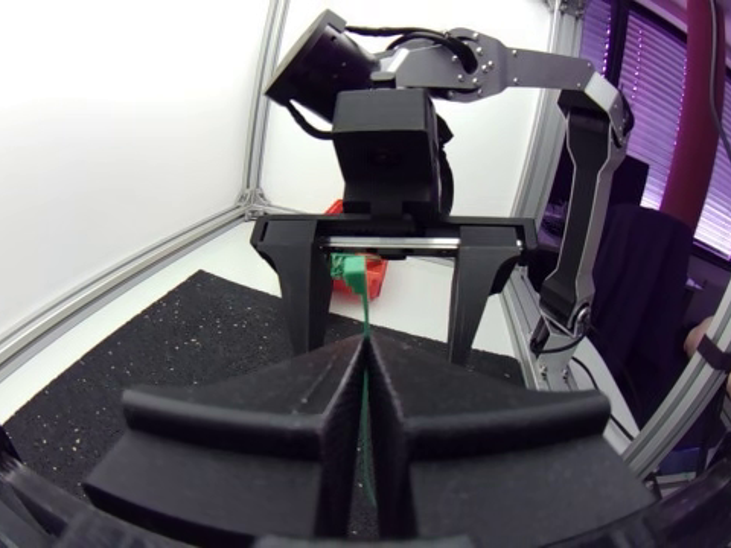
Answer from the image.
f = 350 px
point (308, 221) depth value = 19.0 centimetres
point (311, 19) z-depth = 70.0 centimetres
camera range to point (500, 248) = 17.3 centimetres
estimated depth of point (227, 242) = 75.7 centimetres
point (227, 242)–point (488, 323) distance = 59.6 centimetres
